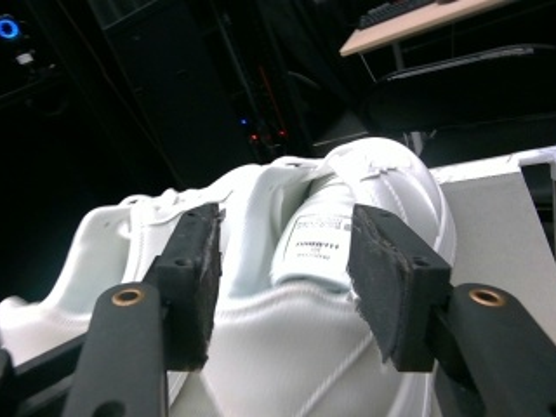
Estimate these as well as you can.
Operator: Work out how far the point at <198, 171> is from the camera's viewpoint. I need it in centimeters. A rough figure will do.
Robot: Roughly 177 centimeters
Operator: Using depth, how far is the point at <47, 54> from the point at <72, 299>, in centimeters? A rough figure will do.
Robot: Roughly 146 centimeters
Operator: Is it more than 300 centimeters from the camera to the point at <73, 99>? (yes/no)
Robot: No
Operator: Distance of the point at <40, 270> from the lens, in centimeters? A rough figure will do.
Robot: Roughly 135 centimeters
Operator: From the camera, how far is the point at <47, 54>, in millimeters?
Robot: Roughly 1322 millimeters
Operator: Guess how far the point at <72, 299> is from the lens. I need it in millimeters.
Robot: Roughly 217 millimeters
